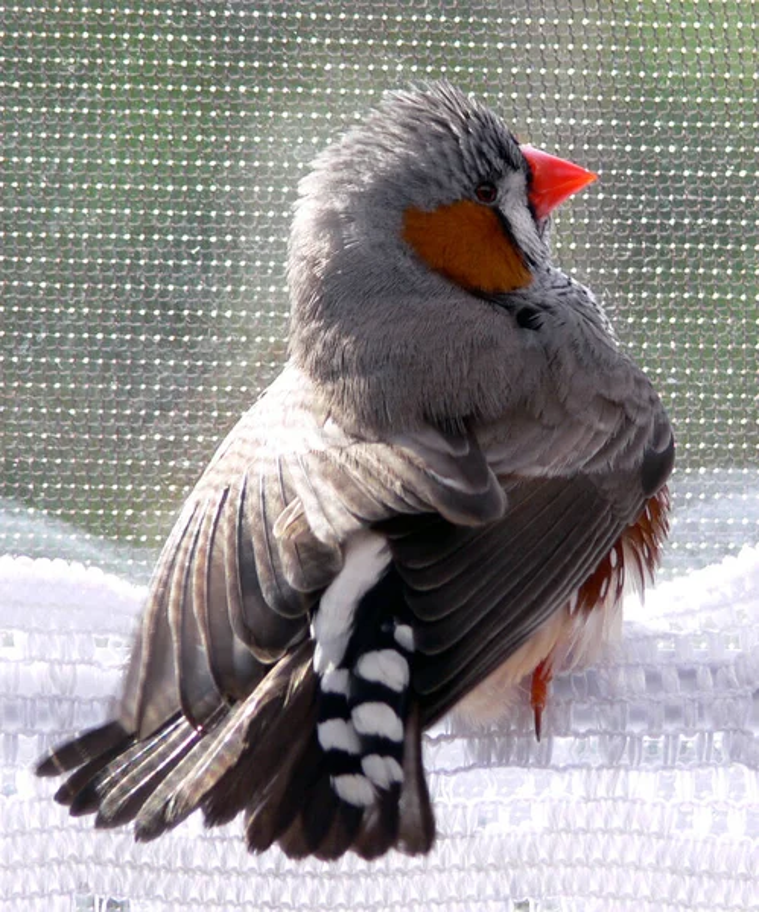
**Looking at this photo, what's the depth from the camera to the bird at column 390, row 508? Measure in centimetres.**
22.2

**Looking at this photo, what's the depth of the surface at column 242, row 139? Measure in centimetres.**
26.6

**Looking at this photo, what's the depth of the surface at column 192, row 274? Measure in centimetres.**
26.7

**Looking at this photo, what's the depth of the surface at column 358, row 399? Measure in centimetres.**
24.3

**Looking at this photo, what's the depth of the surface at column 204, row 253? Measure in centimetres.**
26.7

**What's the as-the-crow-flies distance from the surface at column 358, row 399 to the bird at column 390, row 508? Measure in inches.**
1.0

